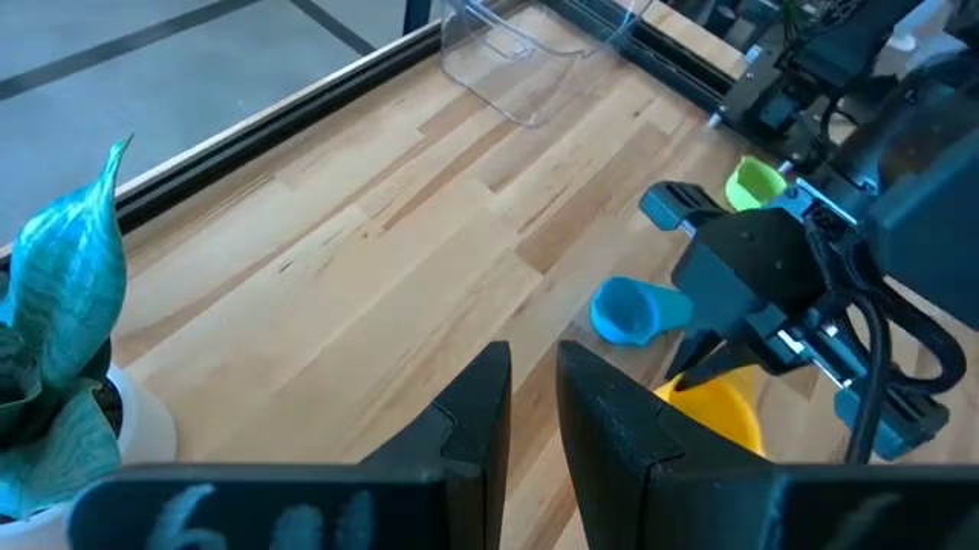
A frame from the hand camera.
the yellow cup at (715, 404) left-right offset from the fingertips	Right 5.8 in
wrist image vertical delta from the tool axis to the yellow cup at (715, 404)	Down 5.8 in
